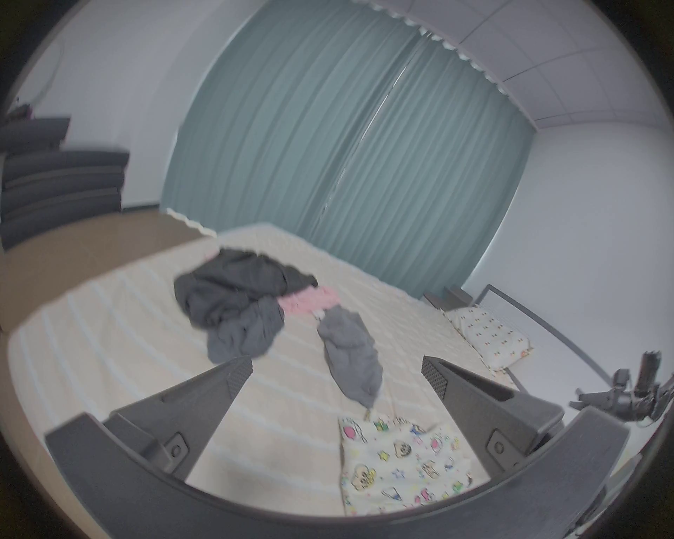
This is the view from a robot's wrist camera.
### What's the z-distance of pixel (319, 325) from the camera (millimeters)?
Around 547 mm

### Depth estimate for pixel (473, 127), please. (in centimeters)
Around 117.6 cm

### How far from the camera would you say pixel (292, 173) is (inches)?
Around 54.9 in

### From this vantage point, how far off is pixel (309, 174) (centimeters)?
Around 139.7 cm

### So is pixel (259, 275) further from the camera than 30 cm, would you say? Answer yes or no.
Yes

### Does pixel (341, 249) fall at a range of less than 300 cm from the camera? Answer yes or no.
Yes

